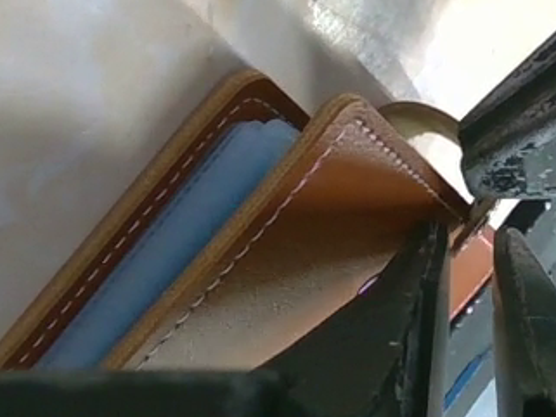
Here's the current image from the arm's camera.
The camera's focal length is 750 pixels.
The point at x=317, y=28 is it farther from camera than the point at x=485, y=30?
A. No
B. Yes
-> A.
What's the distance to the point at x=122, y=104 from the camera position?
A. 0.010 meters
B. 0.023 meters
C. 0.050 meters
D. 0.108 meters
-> D.
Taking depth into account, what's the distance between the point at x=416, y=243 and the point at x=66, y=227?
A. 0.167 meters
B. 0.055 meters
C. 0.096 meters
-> B.
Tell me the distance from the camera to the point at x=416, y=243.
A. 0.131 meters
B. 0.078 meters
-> A.
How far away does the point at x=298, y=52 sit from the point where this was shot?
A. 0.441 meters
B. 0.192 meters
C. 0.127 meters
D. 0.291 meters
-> C.
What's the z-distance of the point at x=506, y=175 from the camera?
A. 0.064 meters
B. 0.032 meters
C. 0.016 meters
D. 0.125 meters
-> D.
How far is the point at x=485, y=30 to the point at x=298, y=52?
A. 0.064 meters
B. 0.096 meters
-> A.
